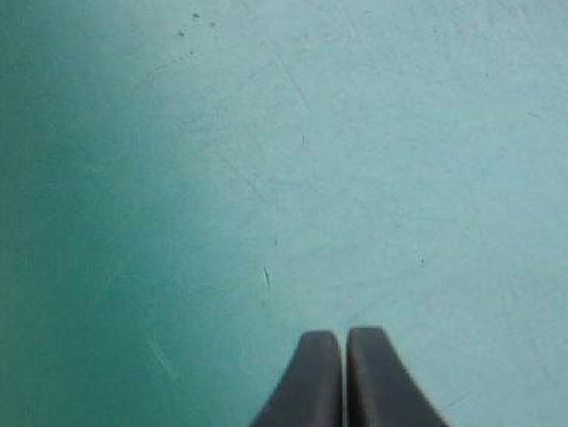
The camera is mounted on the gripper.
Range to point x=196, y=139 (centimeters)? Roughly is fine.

I'd estimate 36 centimetres.

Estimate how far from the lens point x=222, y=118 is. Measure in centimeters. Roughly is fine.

I'd say 36 centimetres.

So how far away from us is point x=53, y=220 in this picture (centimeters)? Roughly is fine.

Around 34 centimetres.

